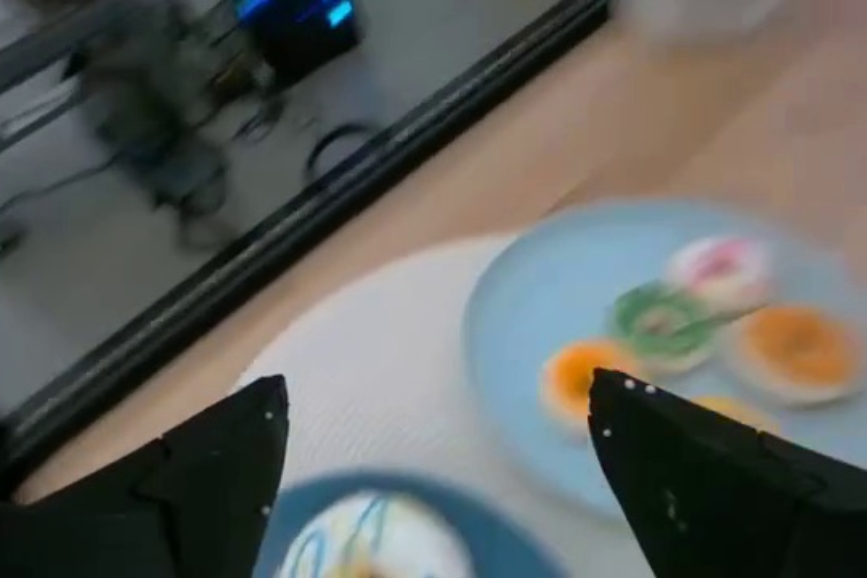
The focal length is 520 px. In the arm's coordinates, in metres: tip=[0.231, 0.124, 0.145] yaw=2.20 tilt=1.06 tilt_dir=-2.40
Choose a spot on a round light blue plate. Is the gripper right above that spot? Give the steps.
Round light blue plate: pixel (504, 553)
Going straight down, the gripper lands at: (483, 554)
Gap right in the image ~ 0.009 m
Gap up in the image ~ 0.000 m
Image right, in the arm's axes = (cos(yaw), sin(yaw)) = (cos(2.20), sin(2.20)) = (-0.589, 0.808)
Image up, in the arm's axes = (-sin(yaw), cos(yaw)) = (-0.808, -0.589)
Move = gap right * image right + gap up * image up = 0.009 * (-0.589, 0.808) + 0.000 * (-0.808, -0.589) = (-0.005, 0.007) m
Target = tip + move = (0.231, 0.124) + (-0.005, 0.007) = (0.226, 0.131) m
Length of the move = sqrt((-0.005)**2 + 0.007**2) = 0.009 m
Lined up (within 0.02 m)? 0.009 < 0.02, so yes
